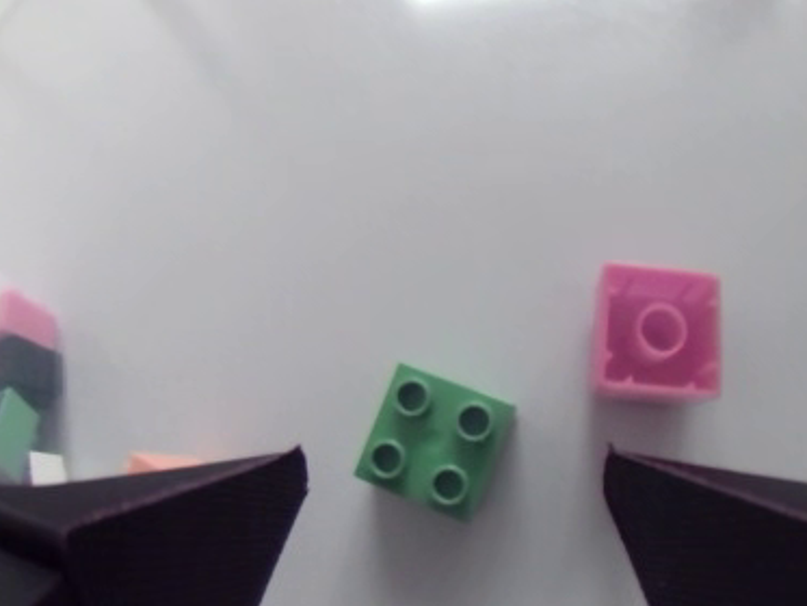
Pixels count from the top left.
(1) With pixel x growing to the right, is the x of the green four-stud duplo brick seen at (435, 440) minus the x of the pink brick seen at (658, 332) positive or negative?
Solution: Negative
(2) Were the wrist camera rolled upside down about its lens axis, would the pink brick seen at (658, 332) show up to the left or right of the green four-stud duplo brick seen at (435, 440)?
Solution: Left
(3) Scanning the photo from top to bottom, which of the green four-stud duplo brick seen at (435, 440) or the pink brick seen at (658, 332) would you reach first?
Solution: The pink brick
